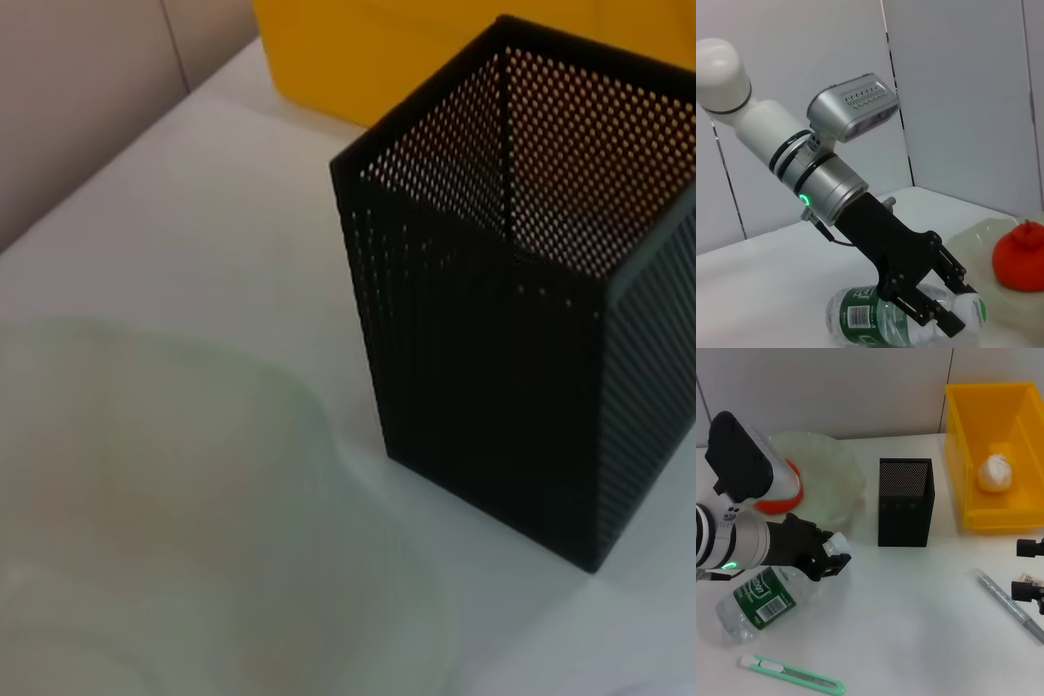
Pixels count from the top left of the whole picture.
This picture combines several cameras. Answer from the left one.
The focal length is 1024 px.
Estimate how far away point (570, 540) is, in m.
0.269
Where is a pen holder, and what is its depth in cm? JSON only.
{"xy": [555, 310], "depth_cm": 20.9}
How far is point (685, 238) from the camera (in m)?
0.222
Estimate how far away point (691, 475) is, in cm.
29.2
